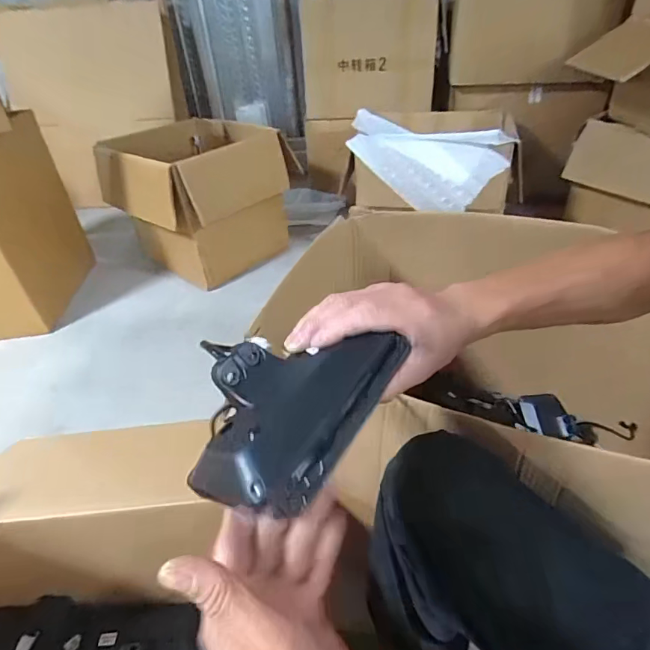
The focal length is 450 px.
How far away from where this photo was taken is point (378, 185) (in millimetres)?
1609

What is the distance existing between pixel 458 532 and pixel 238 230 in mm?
1473

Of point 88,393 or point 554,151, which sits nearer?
point 88,393

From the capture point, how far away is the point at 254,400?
31.4cm

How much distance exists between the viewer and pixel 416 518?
0.438m

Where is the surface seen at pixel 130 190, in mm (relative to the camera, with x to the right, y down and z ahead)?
(-680, -470, 1587)

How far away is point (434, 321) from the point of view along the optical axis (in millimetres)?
348

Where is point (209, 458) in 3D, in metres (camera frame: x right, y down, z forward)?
(-0.074, 0.084, 0.289)

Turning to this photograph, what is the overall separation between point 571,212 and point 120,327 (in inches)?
74.46

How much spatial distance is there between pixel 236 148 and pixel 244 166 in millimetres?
69

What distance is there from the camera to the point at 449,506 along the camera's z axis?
1.446 ft

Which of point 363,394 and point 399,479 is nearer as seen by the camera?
point 363,394

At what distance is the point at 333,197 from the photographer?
7.221 feet

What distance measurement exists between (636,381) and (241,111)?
2.472 metres

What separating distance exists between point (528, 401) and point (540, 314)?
2.254 feet

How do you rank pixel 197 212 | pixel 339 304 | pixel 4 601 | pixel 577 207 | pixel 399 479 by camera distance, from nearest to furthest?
1. pixel 339 304
2. pixel 399 479
3. pixel 4 601
4. pixel 197 212
5. pixel 577 207

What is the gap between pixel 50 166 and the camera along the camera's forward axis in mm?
1649

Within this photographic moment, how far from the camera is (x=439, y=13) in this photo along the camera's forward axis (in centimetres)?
187.3

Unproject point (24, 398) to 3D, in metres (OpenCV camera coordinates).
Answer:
(-0.872, 0.212, 1.326)

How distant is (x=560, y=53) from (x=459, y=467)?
1949 millimetres

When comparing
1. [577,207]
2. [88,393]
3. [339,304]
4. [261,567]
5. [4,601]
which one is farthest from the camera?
[577,207]

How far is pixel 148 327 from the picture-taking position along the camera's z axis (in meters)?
1.538

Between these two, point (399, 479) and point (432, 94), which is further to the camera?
point (432, 94)
